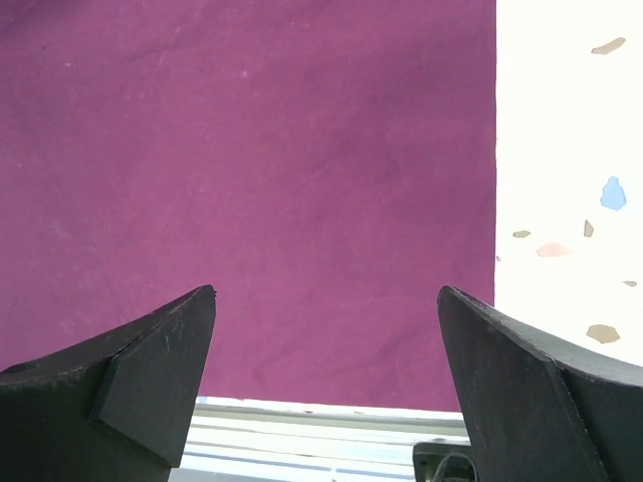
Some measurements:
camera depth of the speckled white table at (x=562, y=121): 8in
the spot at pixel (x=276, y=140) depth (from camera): 10in
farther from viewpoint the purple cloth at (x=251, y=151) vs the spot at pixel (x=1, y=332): the spot at pixel (x=1, y=332)
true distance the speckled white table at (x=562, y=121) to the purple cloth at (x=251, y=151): 7in
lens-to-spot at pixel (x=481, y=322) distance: 4in
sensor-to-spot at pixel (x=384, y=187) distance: 10in
